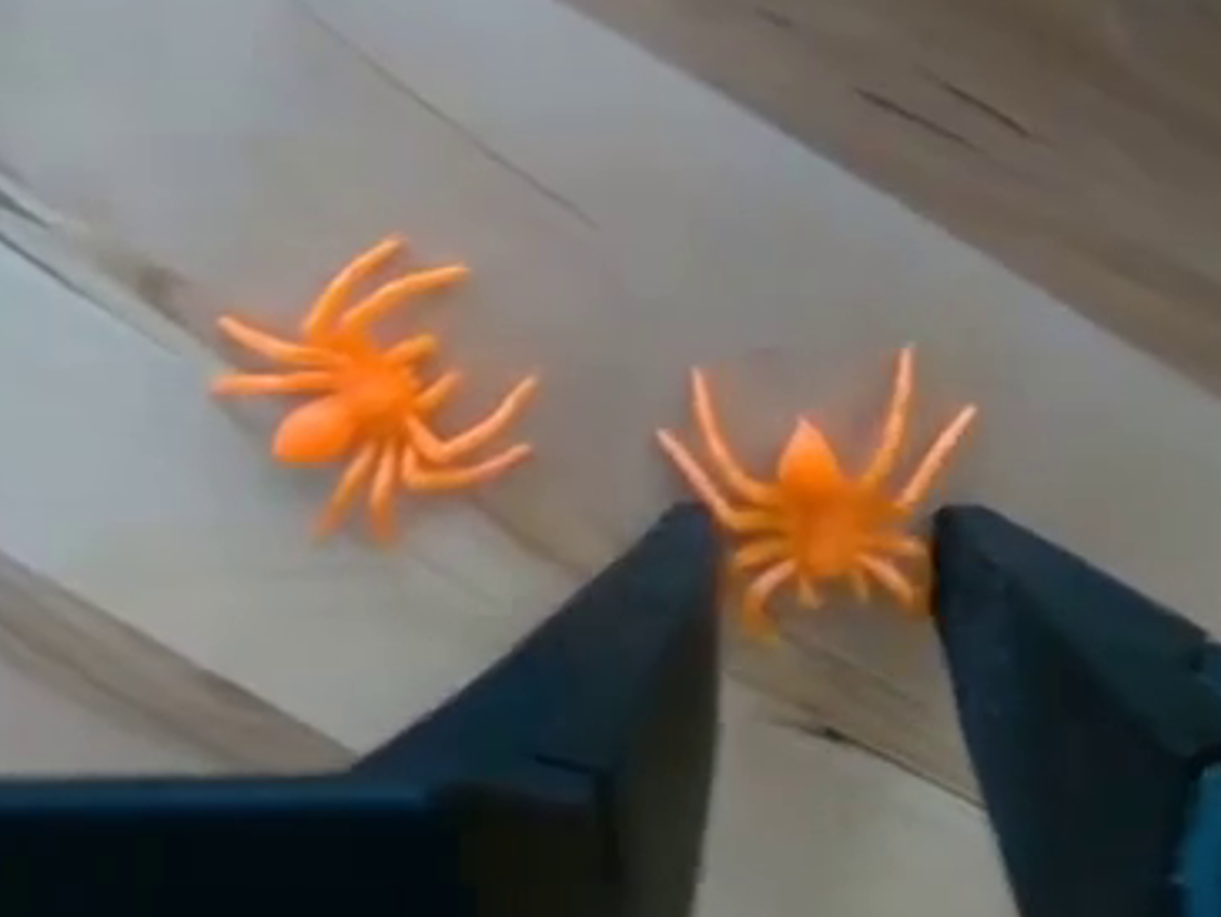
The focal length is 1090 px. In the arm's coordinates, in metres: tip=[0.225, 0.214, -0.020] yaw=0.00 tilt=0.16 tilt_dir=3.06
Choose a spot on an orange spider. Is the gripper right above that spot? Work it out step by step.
Orange spider: pixel (807, 510)
Where the gripper would land: (849, 549)
Error right in the image ~ -0.004 m
Error up in the image ~ 0.005 m
Image right, in the arm's axes = (cos(yaw), sin(yaw)) = (cos(0.00), sin(0.00)) = (1.000, 0.000)
Image up, in the arm's axes = (-sin(yaw), cos(yaw)) = (0.000, 1.000)
Move = error right * image right + error up * image up = -0.004 * (1.000, 0.000) + 0.005 * (0.000, 1.000) = (-0.004, 0.005) m
Target = tip + move = (0.225, 0.214) + (-0.004, 0.005) = (0.221, 0.219) m
Distance to move = sqrt((-0.004)**2 + 0.005**2) = 0.006 m
Lined up (within 0.02 m)? 0.006 < 0.02, so yes
